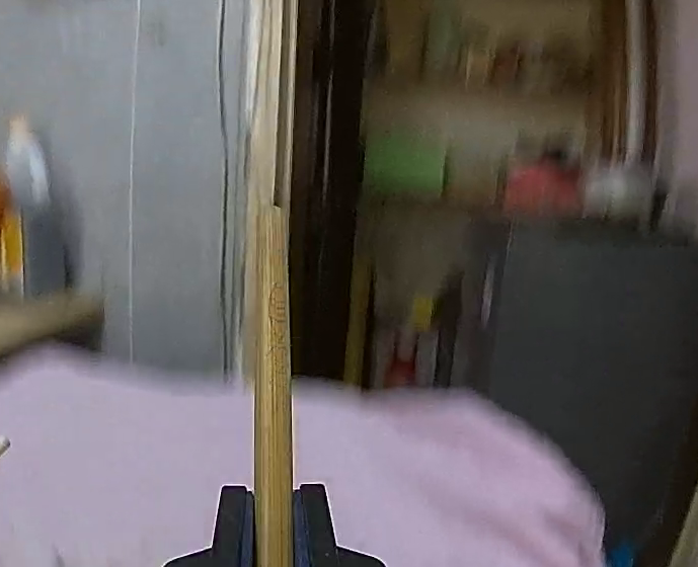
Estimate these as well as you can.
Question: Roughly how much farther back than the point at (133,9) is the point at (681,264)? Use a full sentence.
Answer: In this image, the point at (681,264) is behind the point at (133,9) by roughly 0.315 m.

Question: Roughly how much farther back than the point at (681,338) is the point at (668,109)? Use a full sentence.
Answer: In this image, the point at (668,109) is behind the point at (681,338) by roughly 0.441 m.

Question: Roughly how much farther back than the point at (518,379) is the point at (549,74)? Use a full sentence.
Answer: In this image, the point at (549,74) is behind the point at (518,379) by roughly 0.798 m.

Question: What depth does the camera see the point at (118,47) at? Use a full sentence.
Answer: The estimated depth of the point at (118,47) from the camera is 0.785 m.

